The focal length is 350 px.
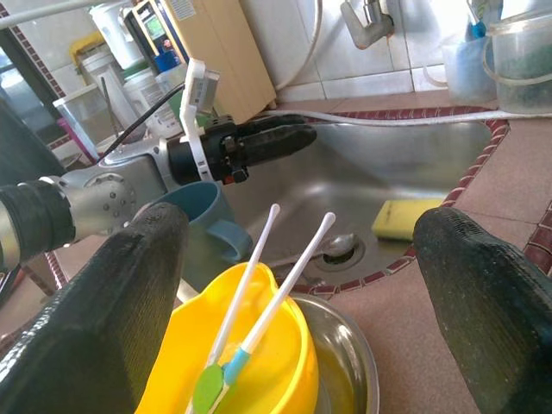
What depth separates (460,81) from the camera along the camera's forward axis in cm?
43.7

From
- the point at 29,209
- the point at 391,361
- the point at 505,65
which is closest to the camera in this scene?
the point at 391,361

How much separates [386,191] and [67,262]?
0.52 metres

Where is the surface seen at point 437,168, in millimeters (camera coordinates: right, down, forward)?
(234, -51, 499)

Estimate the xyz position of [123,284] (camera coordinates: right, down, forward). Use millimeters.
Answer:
(-27, 14, 62)

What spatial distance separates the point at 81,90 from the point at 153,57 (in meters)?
0.26

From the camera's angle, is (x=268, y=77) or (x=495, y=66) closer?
(x=495, y=66)

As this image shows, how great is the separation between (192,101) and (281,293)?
187 millimetres

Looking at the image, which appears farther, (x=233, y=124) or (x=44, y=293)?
(x=44, y=293)

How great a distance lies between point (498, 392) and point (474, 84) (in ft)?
1.49

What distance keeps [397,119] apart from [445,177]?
109 millimetres

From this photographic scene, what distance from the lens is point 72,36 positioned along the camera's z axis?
1032mm

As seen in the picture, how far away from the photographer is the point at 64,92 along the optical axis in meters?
1.07

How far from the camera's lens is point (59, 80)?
1.05 metres

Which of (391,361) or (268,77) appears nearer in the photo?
(391,361)

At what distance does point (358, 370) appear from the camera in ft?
0.60

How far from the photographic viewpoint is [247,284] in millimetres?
225

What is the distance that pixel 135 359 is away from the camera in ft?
0.22

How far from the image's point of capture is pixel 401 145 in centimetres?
52.1

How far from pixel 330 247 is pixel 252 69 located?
40.1 cm

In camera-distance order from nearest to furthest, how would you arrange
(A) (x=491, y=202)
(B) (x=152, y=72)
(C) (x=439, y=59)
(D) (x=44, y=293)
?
(A) (x=491, y=202), (C) (x=439, y=59), (D) (x=44, y=293), (B) (x=152, y=72)

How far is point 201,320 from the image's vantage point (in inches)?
8.83

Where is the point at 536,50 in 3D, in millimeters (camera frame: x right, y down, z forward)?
(245, -144, 323)
